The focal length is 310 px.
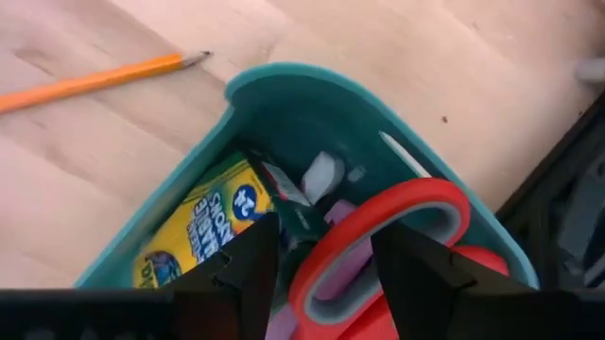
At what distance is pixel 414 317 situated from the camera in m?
0.077

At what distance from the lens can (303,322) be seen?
0.101 m

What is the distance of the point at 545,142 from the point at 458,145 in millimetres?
51

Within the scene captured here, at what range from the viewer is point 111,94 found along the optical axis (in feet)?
0.541

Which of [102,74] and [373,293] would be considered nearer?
[373,293]

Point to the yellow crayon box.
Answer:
(198, 231)

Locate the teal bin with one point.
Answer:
(283,90)

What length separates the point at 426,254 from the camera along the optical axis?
74 mm

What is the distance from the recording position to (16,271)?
19.6 centimetres

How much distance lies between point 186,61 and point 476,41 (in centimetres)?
15.2

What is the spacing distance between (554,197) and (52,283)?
309 mm

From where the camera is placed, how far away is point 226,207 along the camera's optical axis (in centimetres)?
12.6

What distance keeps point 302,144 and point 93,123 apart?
0.118 meters

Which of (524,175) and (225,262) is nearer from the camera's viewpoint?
(225,262)

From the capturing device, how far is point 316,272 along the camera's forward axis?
9.0cm

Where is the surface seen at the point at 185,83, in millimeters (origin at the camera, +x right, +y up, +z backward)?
(-61, 47, -164)

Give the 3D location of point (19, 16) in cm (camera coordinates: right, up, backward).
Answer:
(-14.1, 7.8, -15.4)

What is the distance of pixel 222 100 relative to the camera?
16.6 cm
